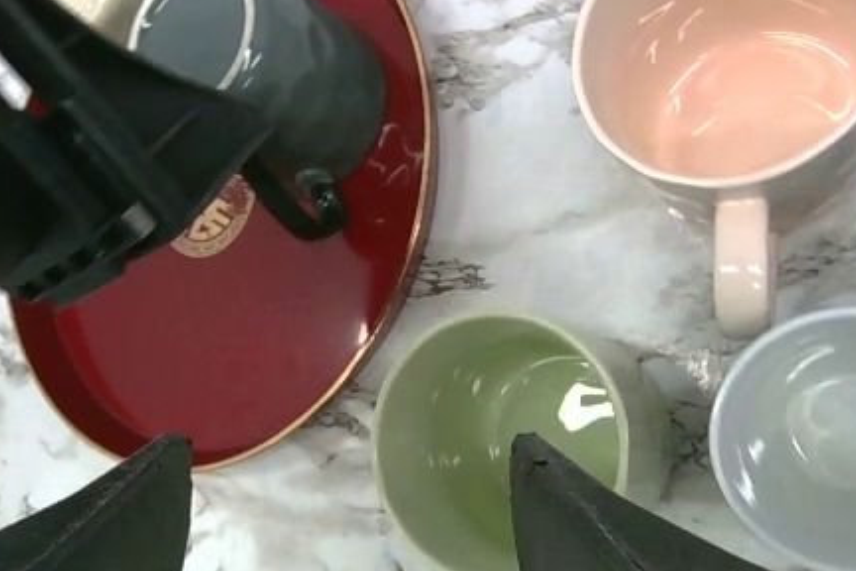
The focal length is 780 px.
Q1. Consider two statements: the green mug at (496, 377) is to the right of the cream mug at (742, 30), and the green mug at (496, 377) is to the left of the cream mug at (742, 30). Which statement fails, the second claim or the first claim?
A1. the first claim

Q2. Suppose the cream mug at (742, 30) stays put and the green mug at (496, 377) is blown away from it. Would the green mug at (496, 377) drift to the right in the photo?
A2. no

